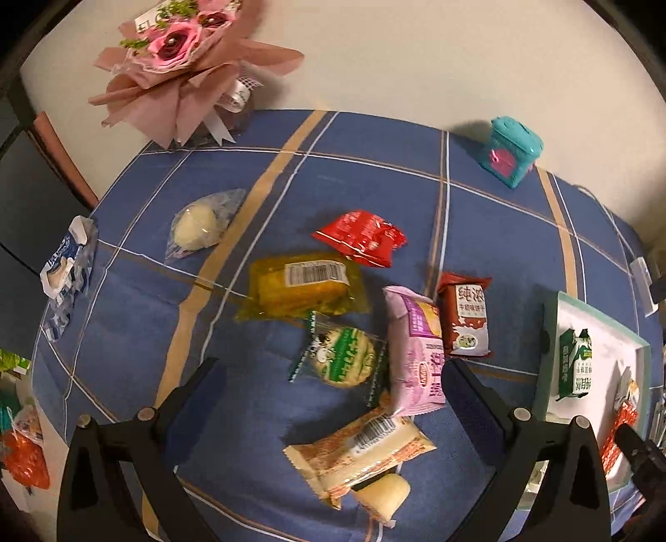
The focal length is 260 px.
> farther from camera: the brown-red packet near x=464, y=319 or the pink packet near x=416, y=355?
the brown-red packet
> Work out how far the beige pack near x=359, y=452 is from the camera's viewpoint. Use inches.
5.8 inches
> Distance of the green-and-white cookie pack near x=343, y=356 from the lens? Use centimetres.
19.4 centimetres
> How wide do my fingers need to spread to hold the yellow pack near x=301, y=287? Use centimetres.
5.3 centimetres
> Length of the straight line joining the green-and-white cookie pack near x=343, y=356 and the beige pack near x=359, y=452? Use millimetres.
75 millimetres
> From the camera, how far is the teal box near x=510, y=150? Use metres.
0.249 metres
